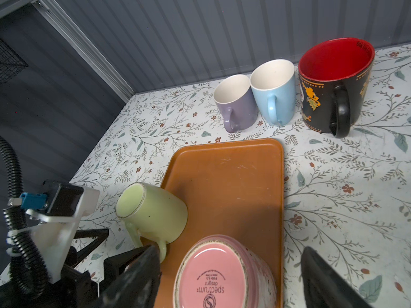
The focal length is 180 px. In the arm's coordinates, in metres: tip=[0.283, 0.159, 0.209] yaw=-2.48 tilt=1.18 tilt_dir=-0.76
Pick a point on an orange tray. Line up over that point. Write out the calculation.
Orange tray: at (233, 169)
Going straight down, the gripper lands at: (271, 283)
Gap right in the image ≈ -0.059 m
Gap up in the image ≈ 0.190 m
Image right, in the arm's axes = (cos(yaw), sin(yaw)) = (cos(-2.48), sin(-2.48)) = (-0.789, -0.614)
Image up, in the arm's axes = (-sin(yaw), cos(yaw)) = (0.614, -0.789)
Move = gap right · image right + gap up · image up = -0.059 · (-0.789, -0.614) + 0.190 · (0.614, -0.789) = (0.163, -0.114) m
New position = tip + move = (0.283, 0.159) + (0.163, -0.114) = (0.446, 0.045) m
Length of the move = √(0.163² + (-0.114)²) = 0.199 m
Lined up before moving (within 0.02 m)? 0.199 ≥ 0.02, so no
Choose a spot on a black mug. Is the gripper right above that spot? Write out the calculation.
Black mug: at (331, 85)
Going straight down, the gripper lands at: (271, 283)
Gap right in the image ≈ 0.130 m
Gap up in the image ≈ 0.216 m
Image right, in the arm's axes = (cos(yaw), sin(yaw)) = (cos(-2.48), sin(-2.48)) = (-0.789, -0.614)
Image up, in the arm's axes = (-sin(yaw), cos(yaw)) = (0.614, -0.789)
Move = gap right · image right + gap up · image up = 0.130 · (-0.789, -0.614) + 0.216 · (0.614, -0.789) = (0.030, -0.250) m
New position = tip + move = (0.283, 0.159) + (0.030, -0.250) = (0.313, -0.091) m
Length of the move = √(0.030² + (-0.250)²) = 0.252 m
Lined up (within 0.02 m)? 0.252 ≥ 0.02, so no
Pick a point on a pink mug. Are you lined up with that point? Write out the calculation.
Pink mug: at (221, 280)
Going straight down, the gripper lands at: (271, 283)
Gap right in the image ≈ -0.036 m
Gap up in the image ≈ -0.001 m
Image right, in the arm's axes = (cos(yaw), sin(yaw)) = (cos(-2.48), sin(-2.48)) = (-0.789, -0.614)
Image up, in the arm's axes = (-sin(yaw), cos(yaw)) = (0.614, -0.789)
Move = gap right · image right + gap up · image up = -0.036 · (-0.789, -0.614) + (-0.001) · (0.614, -0.789) = (0.028, 0.023) m
New position = tip + move = (0.283, 0.159) + (0.028, 0.023) = (0.311, 0.182) m
Length of the move = √(0.028² + 0.023²) = 0.036 m
Lined up (within 0.02 m)? 0.036 ≥ 0.02, so no
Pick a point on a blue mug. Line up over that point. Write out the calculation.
Blue mug: at (274, 90)
Going straight down, the gripper lands at: (271, 283)
Gap right in the image ≈ 0.052 m
Gap up in the image ≈ 0.251 m
Image right, in the arm's axes = (cos(yaw), sin(yaw)) = (cos(-2.48), sin(-2.48)) = (-0.789, -0.614)
Image up, in the arm's axes = (-sin(yaw), cos(yaw)) = (0.614, -0.789)
Move = gap right · image right + gap up · image up = 0.052 · (-0.789, -0.614) + 0.251 · (0.614, -0.789) = (0.113, -0.230) m
New position = tip + move = (0.283, 0.159) + (0.113, -0.230) = (0.396, -0.071) m
Length of the move = √(0.113² + (-0.230)²) = 0.256 m
Lined up before moving (within 0.02 m)? 0.256 ≥ 0.02, so no
